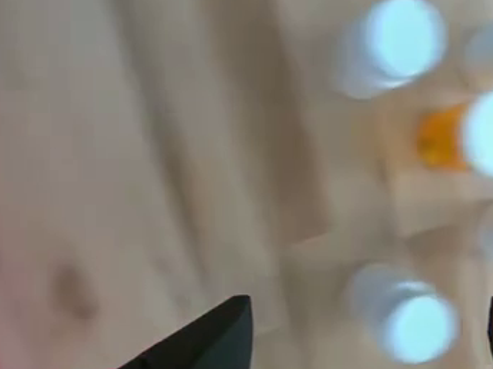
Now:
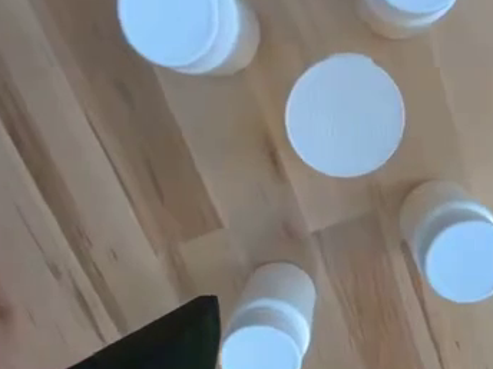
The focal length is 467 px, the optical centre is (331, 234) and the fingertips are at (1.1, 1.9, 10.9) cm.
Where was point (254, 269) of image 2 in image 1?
[357, 268]
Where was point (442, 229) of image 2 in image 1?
out of view
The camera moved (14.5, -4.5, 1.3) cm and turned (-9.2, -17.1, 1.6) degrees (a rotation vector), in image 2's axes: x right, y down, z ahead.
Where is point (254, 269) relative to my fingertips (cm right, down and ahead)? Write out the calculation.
Match in image 1: (357, 268)
Lens distortion: small
Corrected for the turn = (357, 268) rotated by (9.2, 17.1, -1.6) degrees = (504, 189)
Disparity in x = 504 - 254 = 250 px
Pixels from centre = 504 - 331 = 173 px
Depth = (focal length · move right - pixels from centre · move ahead) / disparity = (467 · 14.5 - 173 · 1.3) / 250 = (6771.5 - 224.9) / 250 = 6546.6 / 250 = 26.2 cm
Right of the camera = (x - centre x) · depth / focal length = (254 - 331) · 26.2 / 467 = -4.3 cm
Down from the camera = (y - centre y) · depth / focal length = (269 - 234) · 26.2 / 467 = 2.0 cm
Offset = (right, down, depth) - fingertips = (-4.3, 2.0, 26.2) - (1.1, 1.9, 10.9) = (-5.4, 0.1, 15.3) cm
If I closed now, would that point be between the fingertips? no
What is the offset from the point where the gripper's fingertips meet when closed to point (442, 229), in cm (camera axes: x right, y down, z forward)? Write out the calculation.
Match in image 1: out of view, so can't triangulate
Depth ≈ 18.3 cm
Right of the camera = (x - centre x) · depth / focal length = (442 - 331) · 18.3 / 467 = 4.3 cm
Down from the camera = (y - centre y) · depth / focal length = (229 - 234) · 18.3 / 467 = -0.2 cm
Offset = (right, down, depth) - fingertips = (4.3, -0.2, 18.3) - (1.1, 1.9, 10.9) = (3.2, -2.1, 7.4) cm
If I closed now, would that point be between the fingertips? no
